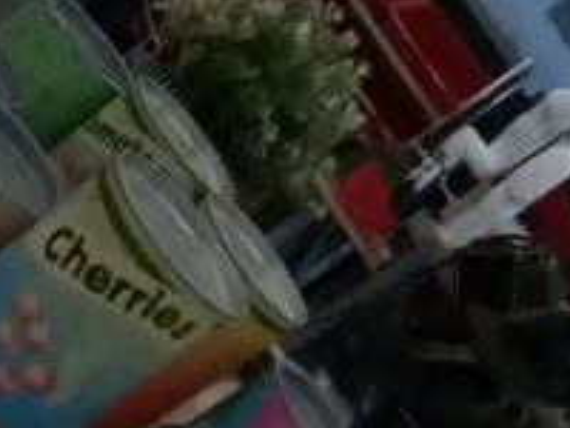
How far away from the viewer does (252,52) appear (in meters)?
0.64

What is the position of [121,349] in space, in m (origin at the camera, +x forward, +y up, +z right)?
(0.291, -0.043, -0.052)

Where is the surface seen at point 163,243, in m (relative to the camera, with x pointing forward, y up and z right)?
(0.285, -0.010, -0.037)

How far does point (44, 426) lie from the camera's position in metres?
0.30

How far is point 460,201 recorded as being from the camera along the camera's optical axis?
2.84m

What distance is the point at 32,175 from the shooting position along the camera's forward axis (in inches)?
14.43

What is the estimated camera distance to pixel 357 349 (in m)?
0.61

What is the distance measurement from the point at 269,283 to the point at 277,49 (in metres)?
0.30

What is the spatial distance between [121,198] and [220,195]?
0.372 feet

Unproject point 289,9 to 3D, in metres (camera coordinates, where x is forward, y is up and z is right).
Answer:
(0.658, 0.139, 0.003)

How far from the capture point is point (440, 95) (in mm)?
4541

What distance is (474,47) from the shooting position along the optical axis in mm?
4658

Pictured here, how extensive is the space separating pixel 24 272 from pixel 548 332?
0.35m

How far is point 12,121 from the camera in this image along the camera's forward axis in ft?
1.20

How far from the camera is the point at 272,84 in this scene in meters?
0.63

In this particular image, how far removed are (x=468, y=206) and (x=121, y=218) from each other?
8.520ft
